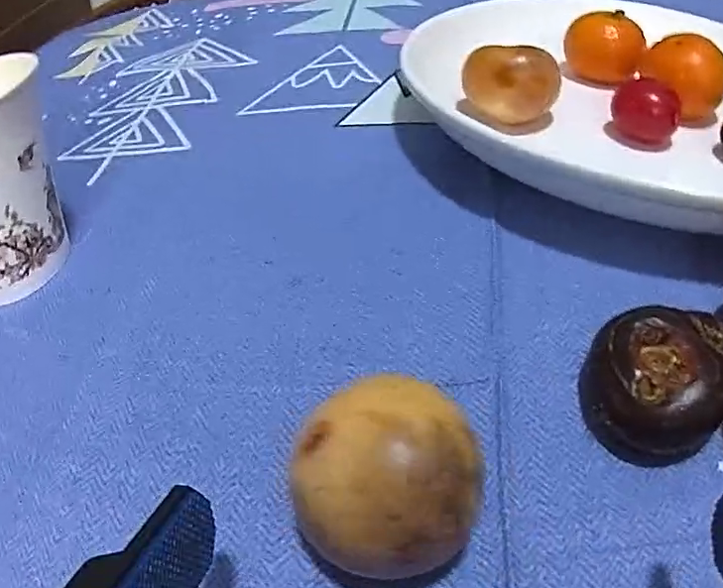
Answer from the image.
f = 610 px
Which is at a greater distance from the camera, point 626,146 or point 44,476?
Point 626,146
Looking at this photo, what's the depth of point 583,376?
17.0 cm
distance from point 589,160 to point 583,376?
11.5 cm
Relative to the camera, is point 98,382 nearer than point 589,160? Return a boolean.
True
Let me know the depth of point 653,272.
20.0 cm
